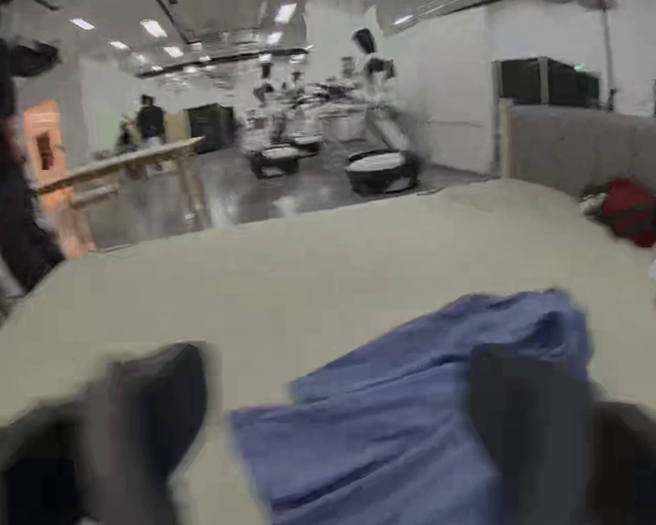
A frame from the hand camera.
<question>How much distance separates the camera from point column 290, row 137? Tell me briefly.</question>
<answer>Roughly 4.55 metres.</answer>
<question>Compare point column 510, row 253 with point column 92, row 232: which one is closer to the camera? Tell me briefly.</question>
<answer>Point column 510, row 253 is nearer.</answer>
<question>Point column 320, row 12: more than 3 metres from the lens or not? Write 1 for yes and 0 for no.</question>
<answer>1</answer>
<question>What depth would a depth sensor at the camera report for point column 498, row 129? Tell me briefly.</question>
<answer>Depth: 2.27 metres.</answer>
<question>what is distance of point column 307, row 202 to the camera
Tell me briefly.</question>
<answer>The depth is 2.65 metres.</answer>
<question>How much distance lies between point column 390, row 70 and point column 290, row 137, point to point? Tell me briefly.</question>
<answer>My estimate is 2.78 metres.</answer>
